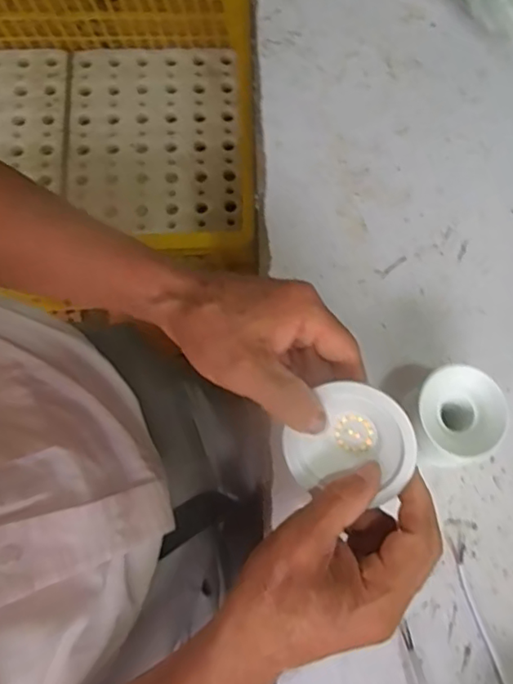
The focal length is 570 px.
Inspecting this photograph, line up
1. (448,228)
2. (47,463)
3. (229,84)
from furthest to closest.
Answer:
(229,84)
(448,228)
(47,463)

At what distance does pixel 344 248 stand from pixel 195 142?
87.7cm

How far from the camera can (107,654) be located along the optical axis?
38.5cm

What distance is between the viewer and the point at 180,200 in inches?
47.19

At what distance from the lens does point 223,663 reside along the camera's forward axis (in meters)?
0.299

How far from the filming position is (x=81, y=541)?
338mm

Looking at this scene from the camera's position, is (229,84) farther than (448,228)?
Yes

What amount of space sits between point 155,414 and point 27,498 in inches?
6.13

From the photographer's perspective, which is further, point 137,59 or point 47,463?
point 137,59

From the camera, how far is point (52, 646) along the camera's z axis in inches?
12.30

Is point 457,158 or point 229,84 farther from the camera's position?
point 229,84

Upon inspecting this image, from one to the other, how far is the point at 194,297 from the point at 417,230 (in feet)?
0.736

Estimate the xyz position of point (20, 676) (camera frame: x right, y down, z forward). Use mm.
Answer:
(-102, 148, 297)

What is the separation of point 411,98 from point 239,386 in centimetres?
32.2

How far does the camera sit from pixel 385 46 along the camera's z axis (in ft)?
1.531

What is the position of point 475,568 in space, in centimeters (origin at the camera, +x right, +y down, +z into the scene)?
(15.9, 15.8, 40.5)

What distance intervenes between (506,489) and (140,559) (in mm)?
256

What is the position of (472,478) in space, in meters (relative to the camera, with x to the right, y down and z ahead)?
(0.164, 0.098, 0.415)

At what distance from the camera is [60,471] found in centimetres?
34.3

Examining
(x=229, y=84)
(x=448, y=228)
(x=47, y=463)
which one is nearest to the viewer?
(x=47, y=463)

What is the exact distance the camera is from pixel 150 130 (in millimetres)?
1238

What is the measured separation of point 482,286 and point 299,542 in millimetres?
253

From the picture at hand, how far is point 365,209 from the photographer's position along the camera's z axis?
45.2 centimetres
